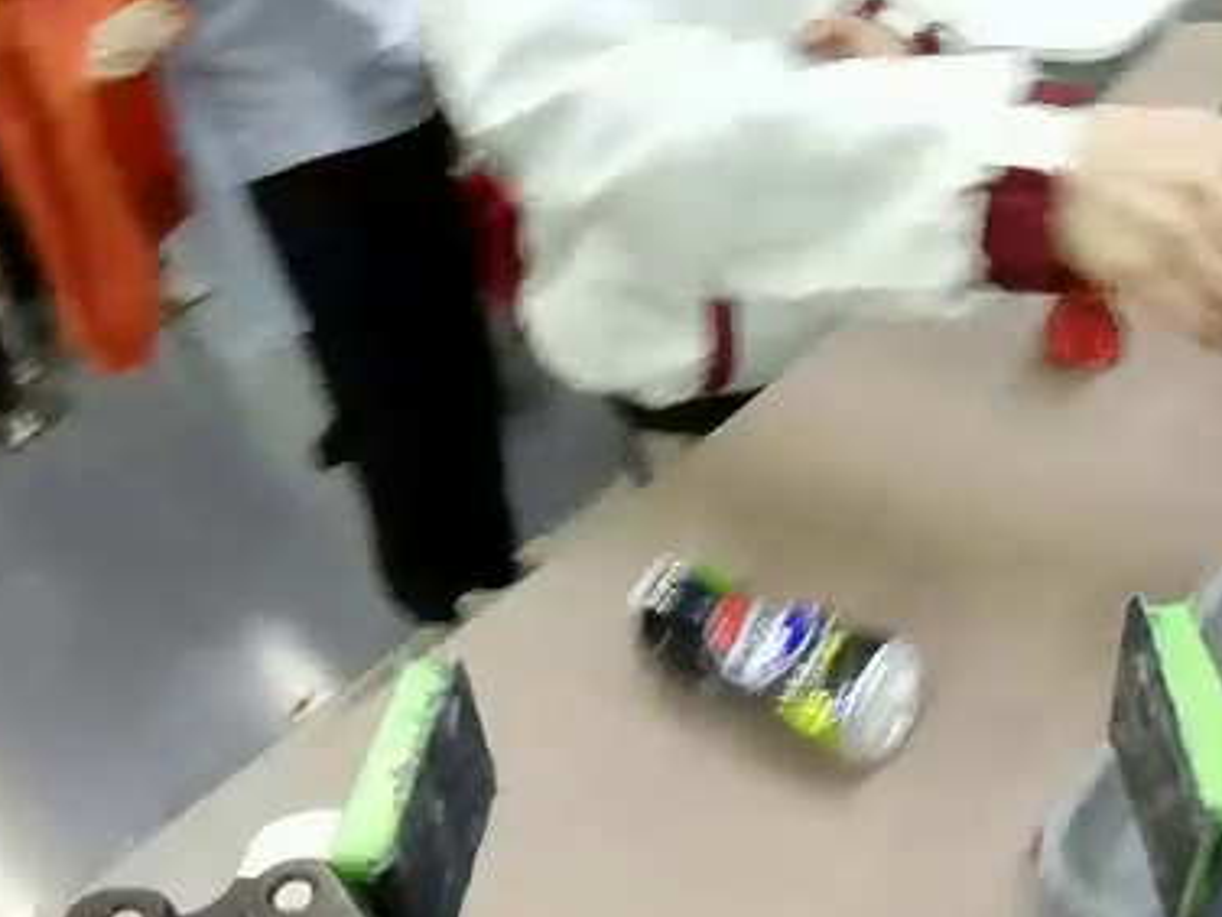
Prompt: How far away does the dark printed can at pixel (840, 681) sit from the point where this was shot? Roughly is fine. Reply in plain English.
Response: Close to 45 centimeters.

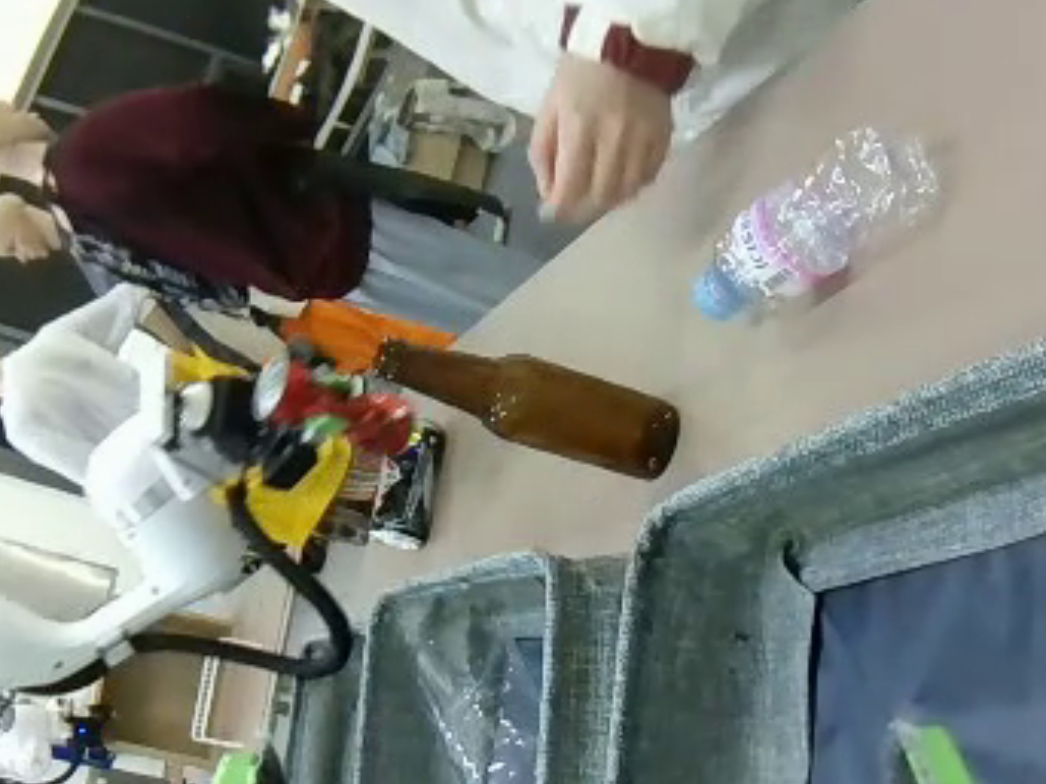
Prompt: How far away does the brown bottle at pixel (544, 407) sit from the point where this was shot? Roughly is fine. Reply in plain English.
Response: Close to 66 centimeters.

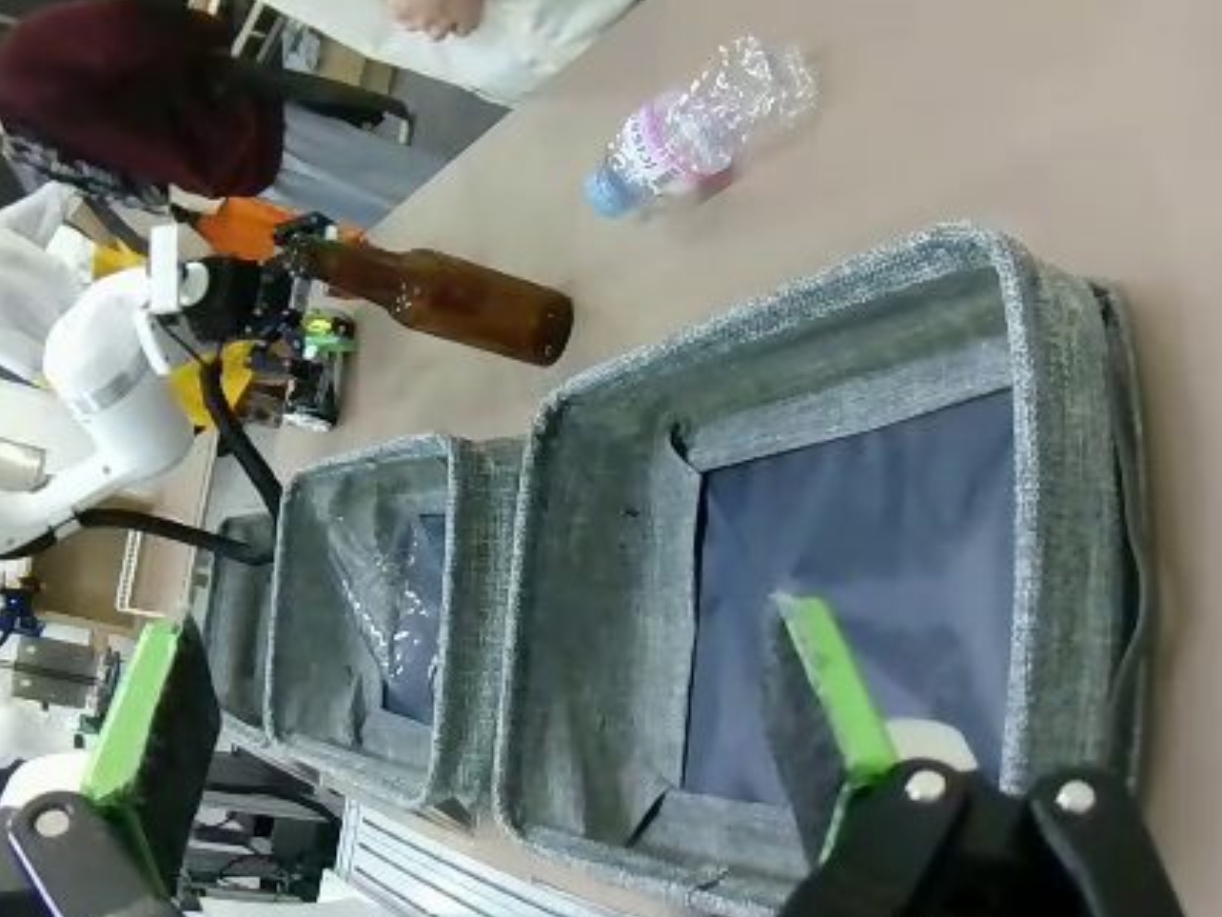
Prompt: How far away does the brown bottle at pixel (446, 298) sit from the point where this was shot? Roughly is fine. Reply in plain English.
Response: Close to 66 centimeters.

